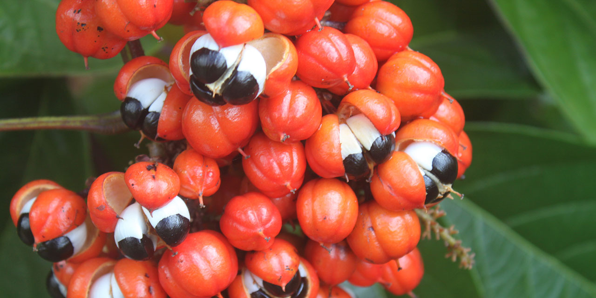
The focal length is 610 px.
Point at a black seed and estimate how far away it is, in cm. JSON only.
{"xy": [56, 249], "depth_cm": 17.8}
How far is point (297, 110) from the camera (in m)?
0.159
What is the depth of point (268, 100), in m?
0.162
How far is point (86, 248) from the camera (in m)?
0.185
